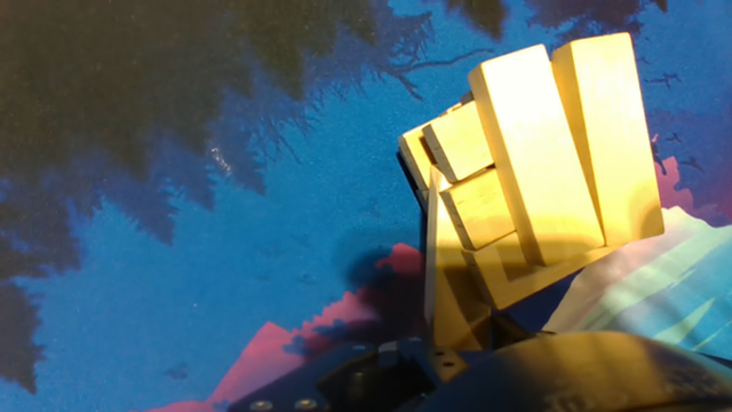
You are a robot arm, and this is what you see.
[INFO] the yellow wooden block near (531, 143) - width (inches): 1
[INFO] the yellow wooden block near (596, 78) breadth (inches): 1
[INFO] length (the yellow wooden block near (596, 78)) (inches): 3
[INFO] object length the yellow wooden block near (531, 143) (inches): 3
